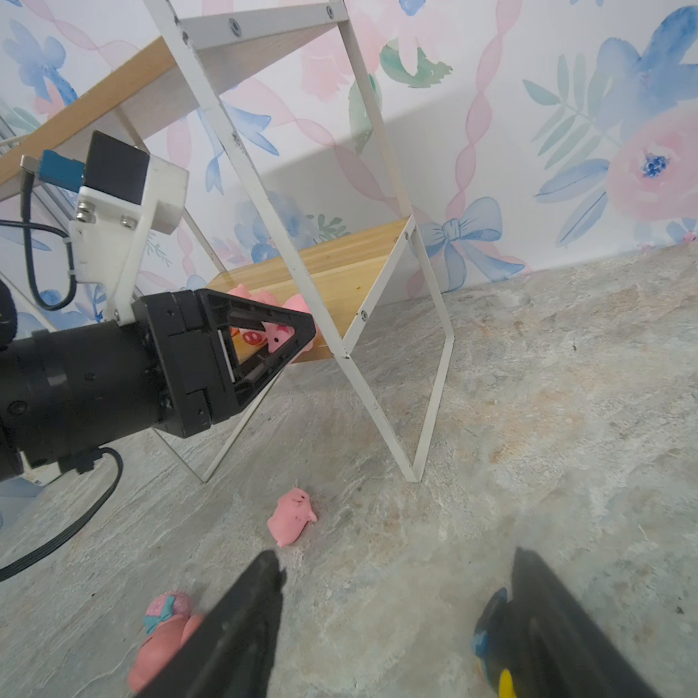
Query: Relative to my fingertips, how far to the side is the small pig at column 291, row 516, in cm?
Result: Something like 10 cm left.
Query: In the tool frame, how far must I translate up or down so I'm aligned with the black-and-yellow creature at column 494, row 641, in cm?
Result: The gripper should go 14 cm down.
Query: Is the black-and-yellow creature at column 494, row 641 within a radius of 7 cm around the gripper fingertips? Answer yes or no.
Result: no
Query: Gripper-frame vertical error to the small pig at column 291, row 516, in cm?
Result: Go 20 cm down.
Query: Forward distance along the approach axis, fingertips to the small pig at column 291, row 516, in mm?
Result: It's 193 mm.
